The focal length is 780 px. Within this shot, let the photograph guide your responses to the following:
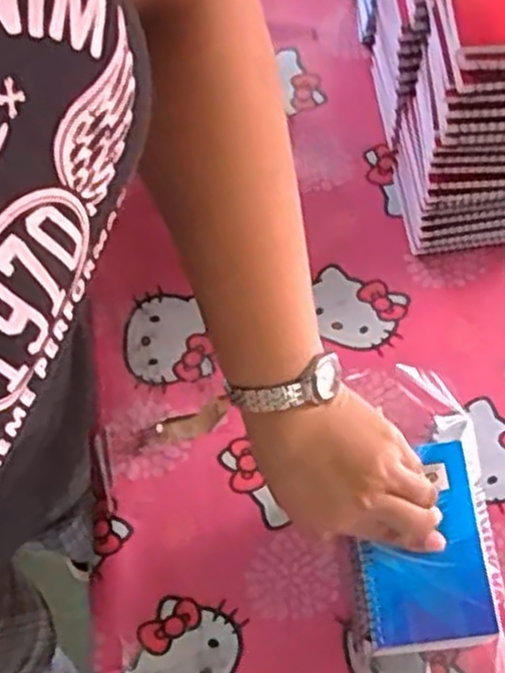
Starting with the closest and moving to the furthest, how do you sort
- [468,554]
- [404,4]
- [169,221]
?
[169,221] < [468,554] < [404,4]

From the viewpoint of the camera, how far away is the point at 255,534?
555mm

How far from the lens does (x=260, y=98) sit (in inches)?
14.91

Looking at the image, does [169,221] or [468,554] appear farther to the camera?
[468,554]

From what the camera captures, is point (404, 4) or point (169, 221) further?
point (404, 4)

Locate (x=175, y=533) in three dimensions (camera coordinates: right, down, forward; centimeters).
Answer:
(-5.6, 14.4, 55.7)

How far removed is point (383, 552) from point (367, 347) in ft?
0.606

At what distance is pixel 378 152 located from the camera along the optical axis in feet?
2.326

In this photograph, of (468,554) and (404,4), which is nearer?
(468,554)

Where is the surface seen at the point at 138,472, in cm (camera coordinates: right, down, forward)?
(-8.5, 10.2, 57.9)

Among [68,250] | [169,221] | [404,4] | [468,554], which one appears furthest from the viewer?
[404,4]

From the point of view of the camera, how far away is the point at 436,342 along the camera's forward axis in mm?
617

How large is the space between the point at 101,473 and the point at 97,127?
35.4 cm

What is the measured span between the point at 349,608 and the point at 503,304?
279 mm

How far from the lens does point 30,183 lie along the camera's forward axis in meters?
0.254

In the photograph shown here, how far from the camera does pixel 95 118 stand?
26.9 centimetres

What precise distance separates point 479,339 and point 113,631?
1.171 feet

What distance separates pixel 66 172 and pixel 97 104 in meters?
0.025

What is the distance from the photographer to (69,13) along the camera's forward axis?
0.250 meters

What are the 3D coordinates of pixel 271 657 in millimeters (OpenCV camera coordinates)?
(12, 222, 513)

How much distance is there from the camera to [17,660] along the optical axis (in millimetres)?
690

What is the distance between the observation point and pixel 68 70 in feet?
0.841

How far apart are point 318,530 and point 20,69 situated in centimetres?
33.0
